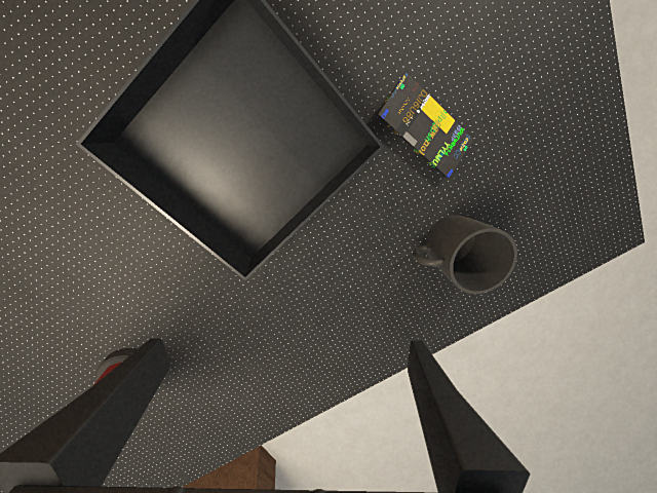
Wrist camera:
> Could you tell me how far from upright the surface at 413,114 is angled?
74 deg.
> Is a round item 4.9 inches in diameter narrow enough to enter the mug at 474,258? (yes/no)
No.
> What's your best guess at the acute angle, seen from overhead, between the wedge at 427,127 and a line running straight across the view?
38 deg.
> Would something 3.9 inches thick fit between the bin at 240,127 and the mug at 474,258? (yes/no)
Yes.
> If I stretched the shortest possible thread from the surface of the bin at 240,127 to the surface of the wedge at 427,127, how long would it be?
1.1 inches.
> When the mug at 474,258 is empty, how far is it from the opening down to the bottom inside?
3.2 inches.
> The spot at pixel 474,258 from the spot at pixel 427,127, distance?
8.1 inches.
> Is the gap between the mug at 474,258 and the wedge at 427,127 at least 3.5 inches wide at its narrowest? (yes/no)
No.
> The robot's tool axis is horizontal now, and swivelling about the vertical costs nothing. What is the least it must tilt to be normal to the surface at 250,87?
90 deg.
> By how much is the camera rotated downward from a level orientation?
69 deg.
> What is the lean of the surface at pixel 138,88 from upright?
0 deg.
